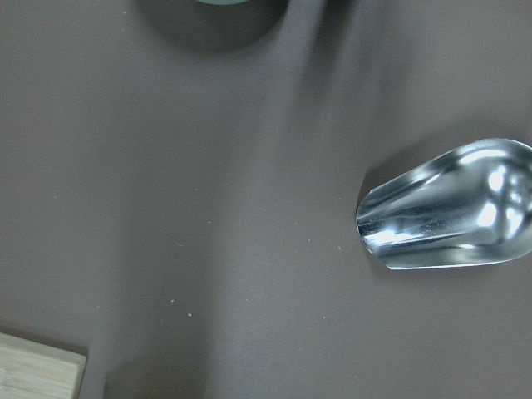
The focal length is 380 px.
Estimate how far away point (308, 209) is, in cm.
33.3
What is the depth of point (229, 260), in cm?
33.4
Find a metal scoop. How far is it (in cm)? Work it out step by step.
Pixel: (457, 211)
Endpoints: (441, 155), (449, 266)
Apparent size = √((449 − 441)² + (266 − 155)²) = 111 px
Actual size ≈ 9.2 cm
Distance from the camera = focal length × actual size / apparent size = 380 × 9.2 / 111 = 31.5 cm
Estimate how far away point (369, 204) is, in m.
0.325
